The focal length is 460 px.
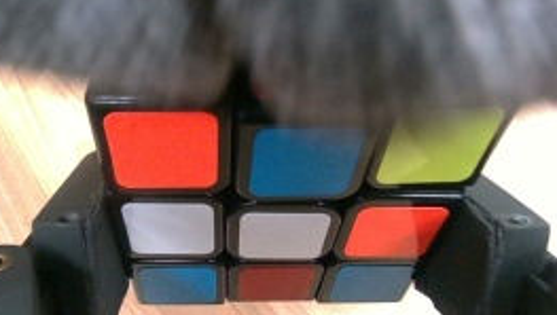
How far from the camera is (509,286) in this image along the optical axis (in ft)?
0.241

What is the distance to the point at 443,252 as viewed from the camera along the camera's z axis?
0.281 feet

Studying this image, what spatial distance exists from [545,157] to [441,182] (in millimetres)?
155

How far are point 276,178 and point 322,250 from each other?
19 mm

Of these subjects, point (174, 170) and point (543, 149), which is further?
point (543, 149)

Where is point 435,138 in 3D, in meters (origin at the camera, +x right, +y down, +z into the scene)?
(0.024, -0.003, 0.073)

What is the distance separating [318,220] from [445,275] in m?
0.025

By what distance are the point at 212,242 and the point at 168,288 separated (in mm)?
15

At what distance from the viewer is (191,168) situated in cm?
7.1

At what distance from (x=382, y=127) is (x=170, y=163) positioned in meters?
0.032

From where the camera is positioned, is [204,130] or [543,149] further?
[543,149]

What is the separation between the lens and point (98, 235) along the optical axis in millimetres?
71

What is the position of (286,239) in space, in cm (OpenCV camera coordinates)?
(0.1, 1.4, 8.2)

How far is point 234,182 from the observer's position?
2.96 inches

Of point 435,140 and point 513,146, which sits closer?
point 435,140

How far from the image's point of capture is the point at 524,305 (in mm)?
73

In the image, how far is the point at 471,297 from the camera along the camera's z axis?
0.254 ft

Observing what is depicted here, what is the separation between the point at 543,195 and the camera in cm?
19.8

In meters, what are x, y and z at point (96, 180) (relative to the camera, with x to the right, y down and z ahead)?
(-0.032, 0.004, 0.079)

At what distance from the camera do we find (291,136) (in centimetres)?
6.9
